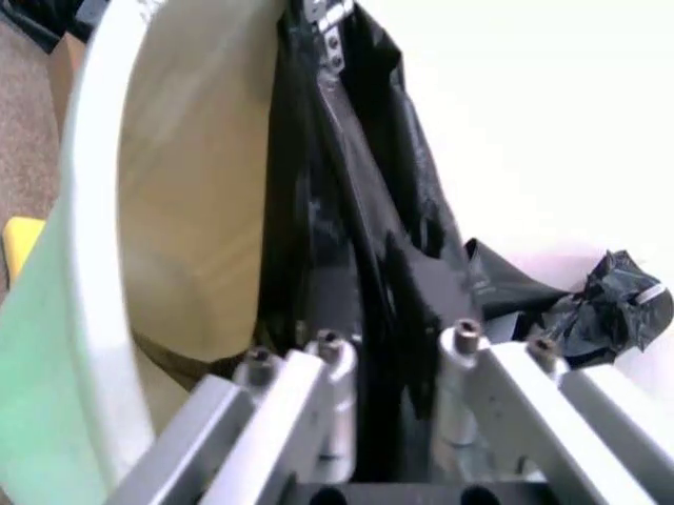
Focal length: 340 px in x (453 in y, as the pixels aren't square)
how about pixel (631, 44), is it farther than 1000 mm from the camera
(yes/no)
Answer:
No.
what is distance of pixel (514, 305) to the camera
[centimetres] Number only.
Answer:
36.7
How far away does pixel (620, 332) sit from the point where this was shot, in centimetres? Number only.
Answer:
34.0
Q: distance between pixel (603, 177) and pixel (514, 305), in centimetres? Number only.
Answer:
17.9
